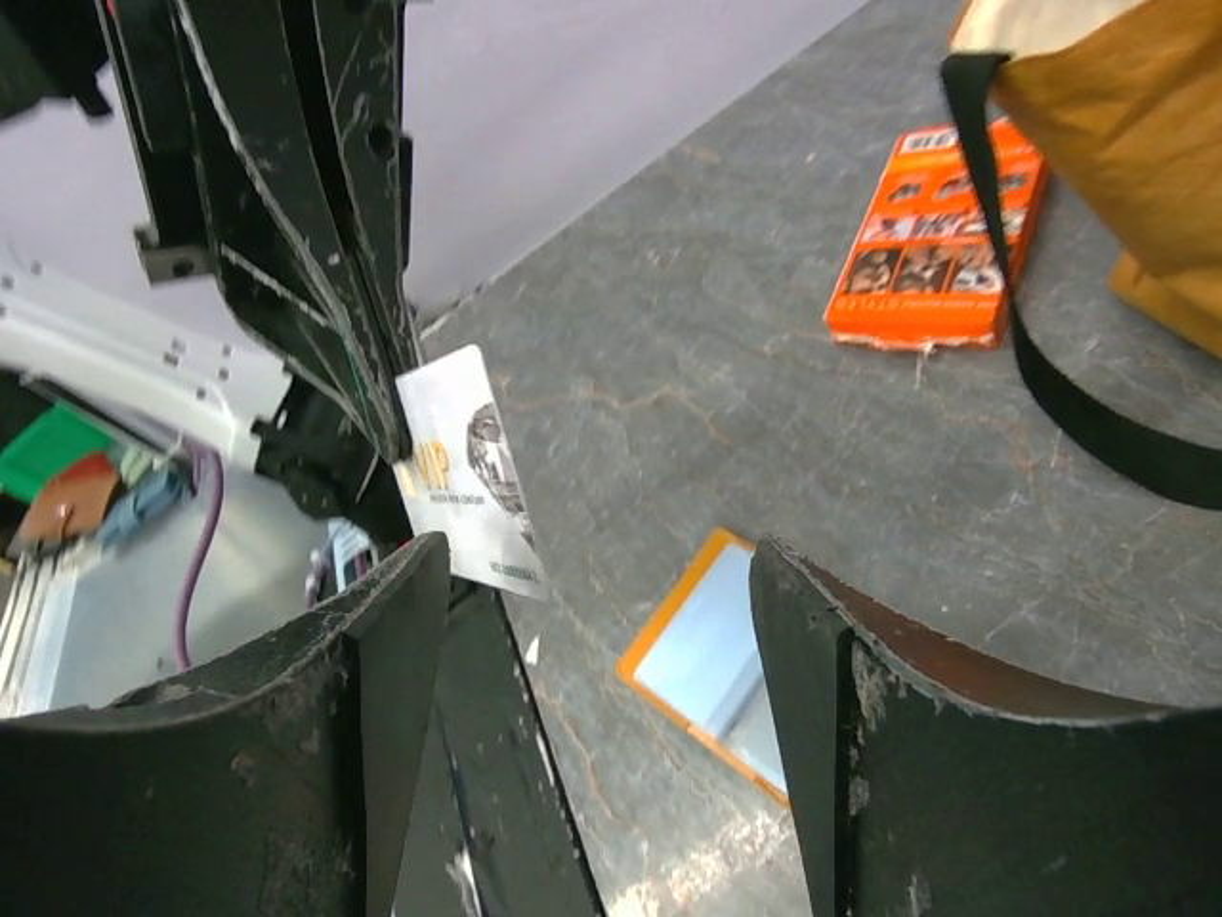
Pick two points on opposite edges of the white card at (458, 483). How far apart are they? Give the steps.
Actual size ≈ 5.5 cm
Edges: (426, 365), (486, 583)
Apparent size = √((486 - 426)² + (583 - 365)²) = 226 px
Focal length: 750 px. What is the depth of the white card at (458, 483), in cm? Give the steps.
Distance from the camera = focal length × actual size / apparent size = 750 × 5.5 / 226 = 18.3 cm
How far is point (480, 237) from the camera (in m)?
0.785
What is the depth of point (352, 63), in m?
0.179
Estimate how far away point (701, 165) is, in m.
0.675
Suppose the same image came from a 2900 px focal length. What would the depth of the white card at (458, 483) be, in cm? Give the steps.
Distance from the camera = focal length × actual size / apparent size = 2900 × 5.5 / 226 = 70.6 cm
